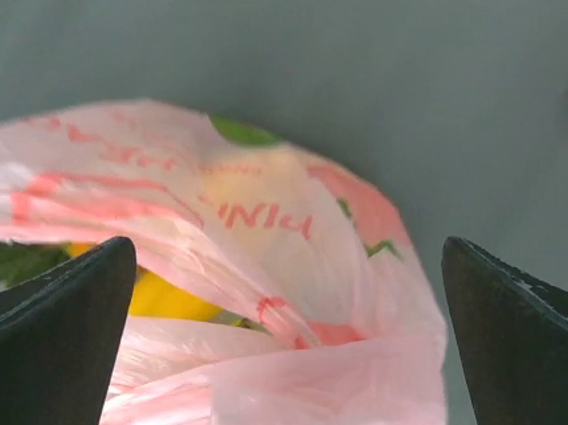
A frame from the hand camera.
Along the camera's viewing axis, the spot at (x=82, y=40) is 38.5 centimetres out.
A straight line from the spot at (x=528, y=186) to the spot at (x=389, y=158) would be 9.8 centimetres long.
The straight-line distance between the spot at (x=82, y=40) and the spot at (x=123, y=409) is 29.6 centimetres.
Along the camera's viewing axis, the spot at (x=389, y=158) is 36.5 centimetres out.
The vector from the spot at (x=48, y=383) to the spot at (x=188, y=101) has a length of 30.2 centimetres.
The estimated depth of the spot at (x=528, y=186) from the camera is 35.5 centimetres.
